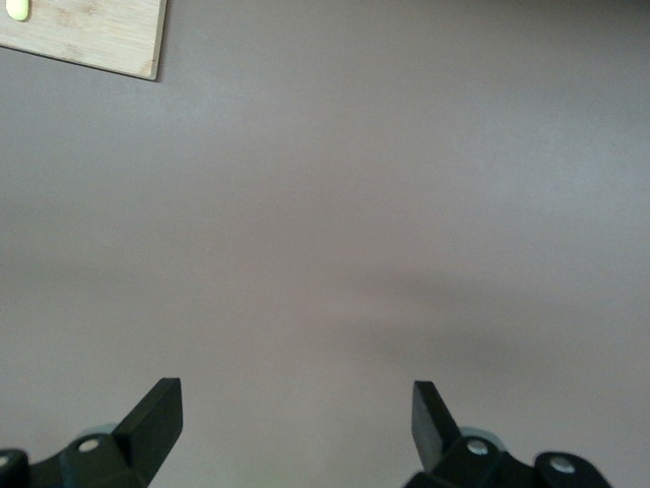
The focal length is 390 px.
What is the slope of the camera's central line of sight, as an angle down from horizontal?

~80 degrees

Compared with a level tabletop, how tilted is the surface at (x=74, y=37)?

~2 degrees

